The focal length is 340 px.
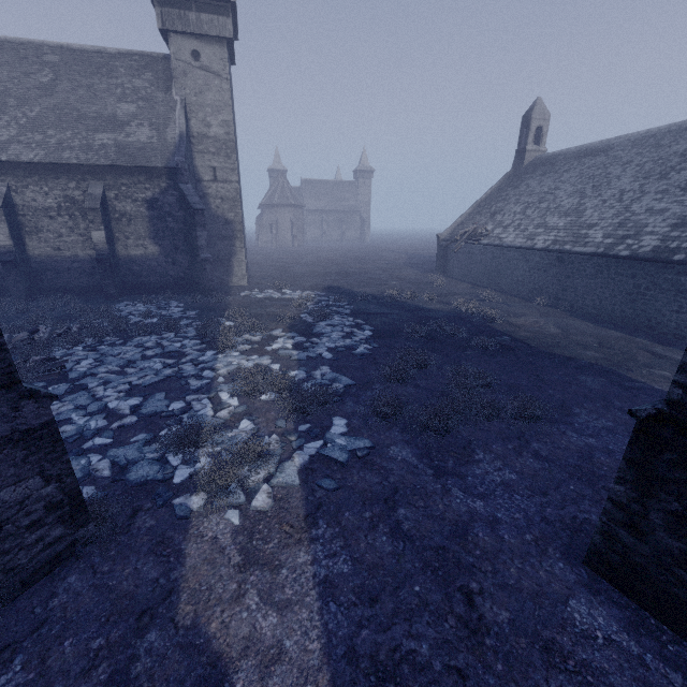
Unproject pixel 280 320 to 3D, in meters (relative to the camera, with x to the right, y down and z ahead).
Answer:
(-2.70, -0.99, 14.77)

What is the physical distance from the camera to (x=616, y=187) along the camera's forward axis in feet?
58.1

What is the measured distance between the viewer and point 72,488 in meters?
4.31

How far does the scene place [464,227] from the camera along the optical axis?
90.0 ft

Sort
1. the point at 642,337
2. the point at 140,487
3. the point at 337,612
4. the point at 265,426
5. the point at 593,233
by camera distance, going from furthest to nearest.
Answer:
the point at 593,233 > the point at 642,337 > the point at 265,426 > the point at 140,487 > the point at 337,612

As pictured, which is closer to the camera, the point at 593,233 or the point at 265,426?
the point at 265,426

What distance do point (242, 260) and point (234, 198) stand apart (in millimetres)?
3899

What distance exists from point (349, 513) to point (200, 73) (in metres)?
24.4

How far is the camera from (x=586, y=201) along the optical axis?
61.2ft

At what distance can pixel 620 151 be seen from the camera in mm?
19672

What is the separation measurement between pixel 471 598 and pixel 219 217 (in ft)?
76.5

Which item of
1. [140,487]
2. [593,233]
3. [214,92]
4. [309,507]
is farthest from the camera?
[214,92]

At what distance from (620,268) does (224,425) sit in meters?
17.0

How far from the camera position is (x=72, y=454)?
6.33m

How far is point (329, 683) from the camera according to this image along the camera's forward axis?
127 inches

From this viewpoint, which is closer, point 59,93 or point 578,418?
point 578,418

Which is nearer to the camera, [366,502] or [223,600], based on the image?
[223,600]

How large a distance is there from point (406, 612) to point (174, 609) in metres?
2.59

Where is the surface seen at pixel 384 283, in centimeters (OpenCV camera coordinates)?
(297, -428, 2467)

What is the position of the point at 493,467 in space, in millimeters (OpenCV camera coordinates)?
(2665, 2207, 6113)

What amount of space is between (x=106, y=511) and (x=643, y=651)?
6.82m

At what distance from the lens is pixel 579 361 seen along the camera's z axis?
10898 mm

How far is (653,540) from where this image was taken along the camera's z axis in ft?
12.1
